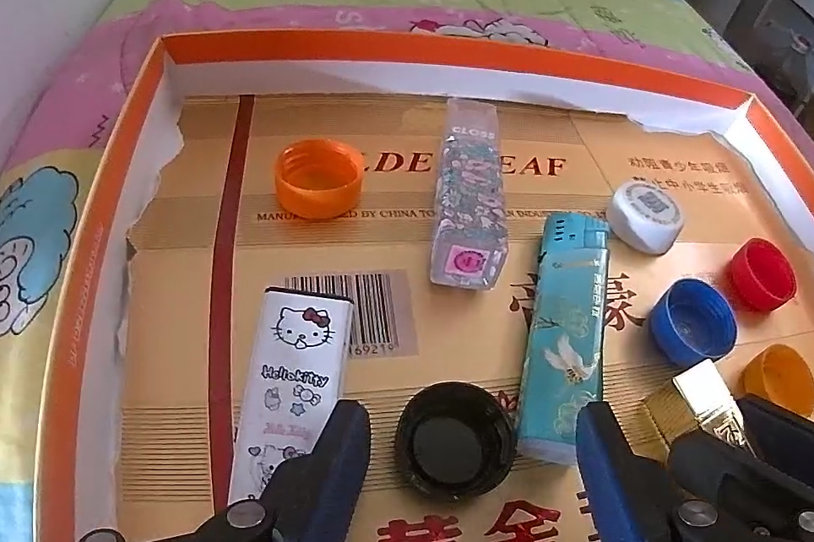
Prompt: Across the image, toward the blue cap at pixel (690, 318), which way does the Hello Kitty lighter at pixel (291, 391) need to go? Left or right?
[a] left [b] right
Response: [b] right

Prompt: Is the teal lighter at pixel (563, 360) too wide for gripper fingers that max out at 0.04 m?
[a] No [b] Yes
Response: [a] No

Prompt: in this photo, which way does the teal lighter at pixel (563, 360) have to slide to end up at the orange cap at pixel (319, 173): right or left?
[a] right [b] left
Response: [b] left

